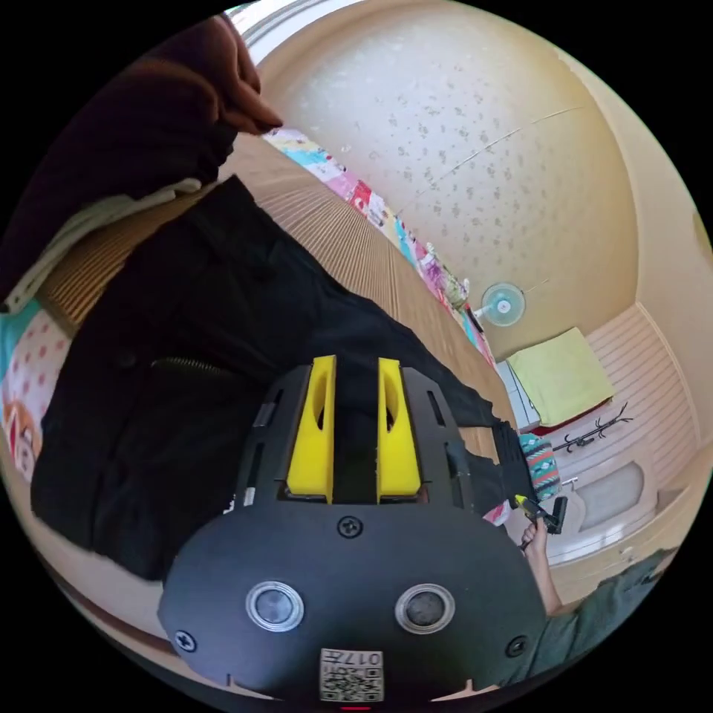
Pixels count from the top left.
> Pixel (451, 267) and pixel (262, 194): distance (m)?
That's roughly 1.486 metres.
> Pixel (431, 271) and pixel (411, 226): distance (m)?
That's roughly 0.459 metres.
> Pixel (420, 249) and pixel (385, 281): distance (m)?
That's roughly 0.924 metres.
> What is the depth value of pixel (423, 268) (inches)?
41.1 inches.
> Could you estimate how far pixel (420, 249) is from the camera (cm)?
Depth: 116.9 centimetres.
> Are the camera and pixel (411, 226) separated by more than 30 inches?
Yes.
